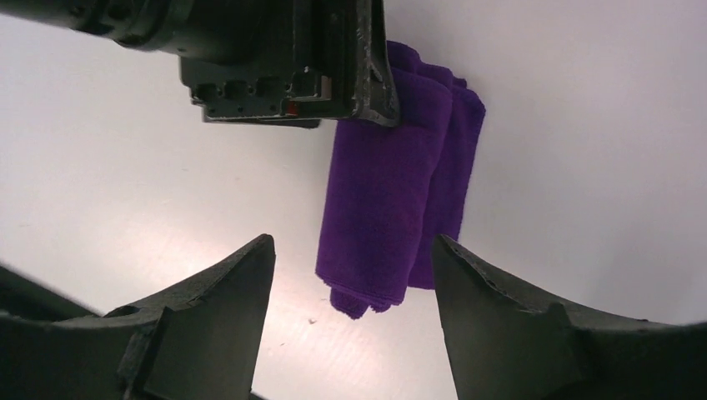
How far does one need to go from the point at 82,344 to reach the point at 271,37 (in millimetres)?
125

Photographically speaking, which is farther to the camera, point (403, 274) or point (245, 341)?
point (403, 274)

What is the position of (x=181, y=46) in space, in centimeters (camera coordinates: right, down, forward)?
(-6.6, -6.1, 13.7)

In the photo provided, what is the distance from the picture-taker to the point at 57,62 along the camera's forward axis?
23.8 centimetres

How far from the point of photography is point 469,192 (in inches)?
10.54

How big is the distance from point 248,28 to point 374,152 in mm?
93

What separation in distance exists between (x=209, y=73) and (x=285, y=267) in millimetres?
147

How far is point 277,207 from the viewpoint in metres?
0.259

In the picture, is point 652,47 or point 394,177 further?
point 652,47

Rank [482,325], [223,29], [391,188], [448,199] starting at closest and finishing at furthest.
[482,325] → [223,29] → [391,188] → [448,199]

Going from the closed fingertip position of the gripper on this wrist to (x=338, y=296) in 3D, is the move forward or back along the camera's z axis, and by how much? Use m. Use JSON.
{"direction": "forward", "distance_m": 0.062}

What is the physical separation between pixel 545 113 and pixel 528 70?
1.35 inches

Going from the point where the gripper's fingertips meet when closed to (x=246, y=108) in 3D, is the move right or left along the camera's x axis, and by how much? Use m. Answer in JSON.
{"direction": "left", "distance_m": 0.045}

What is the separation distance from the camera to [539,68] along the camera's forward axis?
0.264 m

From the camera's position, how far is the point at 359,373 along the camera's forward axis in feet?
0.899

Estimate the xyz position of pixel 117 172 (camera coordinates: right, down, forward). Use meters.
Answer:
(-0.162, -0.024, 0.247)

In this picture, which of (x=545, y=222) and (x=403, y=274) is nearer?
(x=403, y=274)

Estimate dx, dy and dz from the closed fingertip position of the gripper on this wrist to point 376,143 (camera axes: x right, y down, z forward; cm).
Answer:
(1.4, -5.2, 5.7)

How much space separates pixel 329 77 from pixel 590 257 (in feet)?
0.836

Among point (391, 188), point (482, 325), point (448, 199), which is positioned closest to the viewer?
point (482, 325)

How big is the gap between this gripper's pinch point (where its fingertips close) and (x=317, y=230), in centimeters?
11.5

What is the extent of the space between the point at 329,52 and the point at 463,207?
0.154 meters

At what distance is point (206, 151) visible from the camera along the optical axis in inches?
9.87

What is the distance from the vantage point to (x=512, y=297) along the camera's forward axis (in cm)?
8.5

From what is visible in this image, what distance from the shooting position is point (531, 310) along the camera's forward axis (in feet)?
0.246

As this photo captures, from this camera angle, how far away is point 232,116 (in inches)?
6.46

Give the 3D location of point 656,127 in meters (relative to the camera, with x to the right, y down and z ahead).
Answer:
(0.231, -0.061, 0.275)
